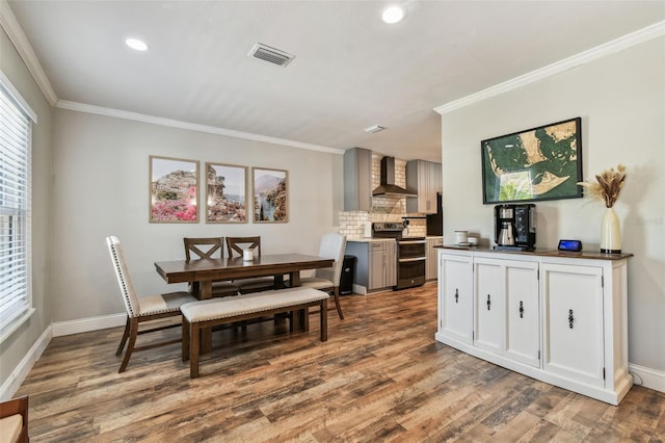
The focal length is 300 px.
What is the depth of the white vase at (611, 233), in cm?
219.5
